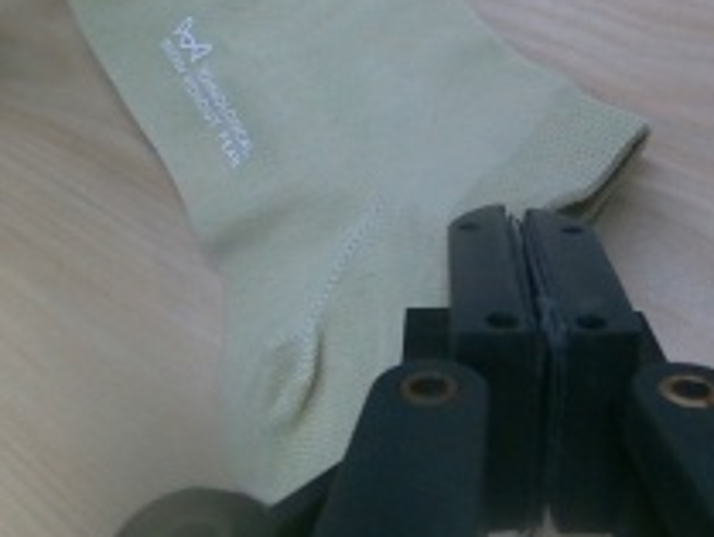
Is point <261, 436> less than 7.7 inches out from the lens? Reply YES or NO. YES
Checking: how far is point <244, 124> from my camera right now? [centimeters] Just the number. 18.1
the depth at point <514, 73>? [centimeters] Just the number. 16.0
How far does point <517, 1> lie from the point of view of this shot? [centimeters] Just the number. 17.8
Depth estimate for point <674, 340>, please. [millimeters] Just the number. 130
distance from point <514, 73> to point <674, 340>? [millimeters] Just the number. 68
